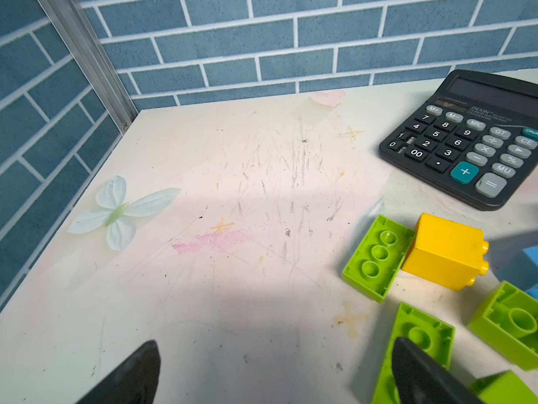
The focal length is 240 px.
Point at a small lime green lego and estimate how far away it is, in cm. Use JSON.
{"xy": [520, 326], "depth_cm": 14.4}
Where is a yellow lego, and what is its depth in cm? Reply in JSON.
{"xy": [449, 247], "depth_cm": 16.4}
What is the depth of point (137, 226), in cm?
24.5
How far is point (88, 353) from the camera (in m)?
0.175
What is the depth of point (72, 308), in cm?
19.8
